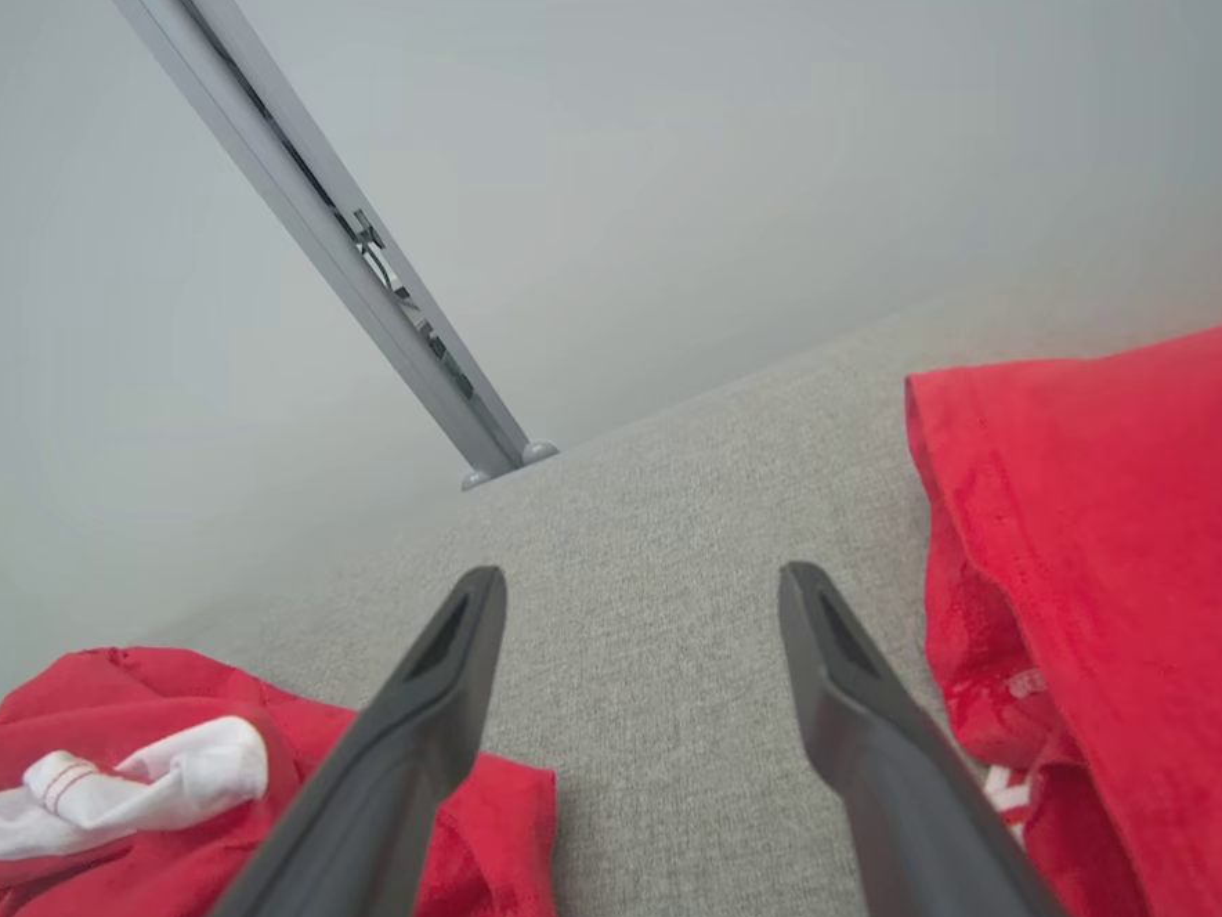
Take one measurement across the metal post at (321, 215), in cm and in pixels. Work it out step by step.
True size ≈ 7.1 cm
Endpoints: (293, 236), (358, 189)
Apparent size = √((358 − 293)² + (236 − 189)²) = 80 px
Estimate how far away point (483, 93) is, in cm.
51.8
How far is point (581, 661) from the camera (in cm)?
24.3
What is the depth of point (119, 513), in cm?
78.9
